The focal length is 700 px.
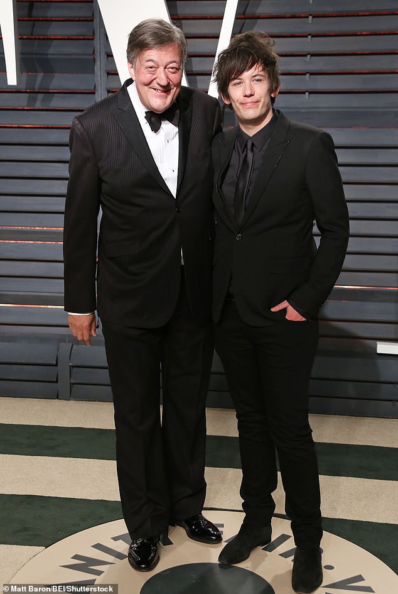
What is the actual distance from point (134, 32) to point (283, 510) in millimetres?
1981

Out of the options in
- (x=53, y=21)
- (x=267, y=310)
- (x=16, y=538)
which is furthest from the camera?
(x=53, y=21)

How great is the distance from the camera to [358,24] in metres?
4.06

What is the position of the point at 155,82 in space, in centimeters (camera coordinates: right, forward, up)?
(-14, 227, 69)

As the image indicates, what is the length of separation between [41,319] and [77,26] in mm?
1847

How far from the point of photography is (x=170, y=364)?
8.71 feet

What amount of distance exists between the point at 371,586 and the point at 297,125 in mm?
1567

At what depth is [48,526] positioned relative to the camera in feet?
9.35

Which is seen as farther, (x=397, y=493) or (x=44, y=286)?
(x=44, y=286)

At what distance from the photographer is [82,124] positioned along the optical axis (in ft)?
7.72

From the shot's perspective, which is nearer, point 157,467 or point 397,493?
point 157,467

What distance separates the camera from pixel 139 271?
244 cm

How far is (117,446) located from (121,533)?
40 centimetres

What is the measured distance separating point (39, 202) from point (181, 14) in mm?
1452

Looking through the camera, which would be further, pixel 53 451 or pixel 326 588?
pixel 53 451

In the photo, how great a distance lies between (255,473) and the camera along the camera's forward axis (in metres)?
2.54

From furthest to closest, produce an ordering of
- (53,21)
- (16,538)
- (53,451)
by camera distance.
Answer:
(53,21)
(53,451)
(16,538)

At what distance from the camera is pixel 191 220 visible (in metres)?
2.39

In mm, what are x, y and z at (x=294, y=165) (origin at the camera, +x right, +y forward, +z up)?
(295, 2174, 407)

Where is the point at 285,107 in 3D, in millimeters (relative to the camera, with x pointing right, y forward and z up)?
(521, 4199, 1137)

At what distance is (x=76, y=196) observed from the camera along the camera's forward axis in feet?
7.86

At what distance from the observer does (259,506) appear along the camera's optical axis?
2592mm

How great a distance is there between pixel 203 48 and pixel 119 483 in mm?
2723
